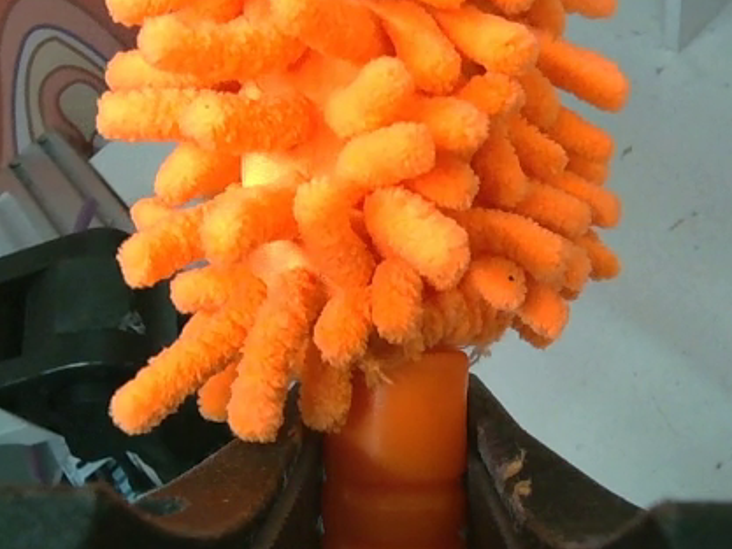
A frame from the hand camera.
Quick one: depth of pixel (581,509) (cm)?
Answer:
7.4 cm
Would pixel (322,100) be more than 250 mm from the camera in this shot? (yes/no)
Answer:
no
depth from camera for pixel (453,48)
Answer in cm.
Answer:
10.1 cm
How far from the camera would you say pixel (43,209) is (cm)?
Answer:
54.9 cm
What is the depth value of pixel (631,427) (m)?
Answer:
0.325 m
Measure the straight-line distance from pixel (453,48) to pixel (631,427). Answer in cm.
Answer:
27.3 cm
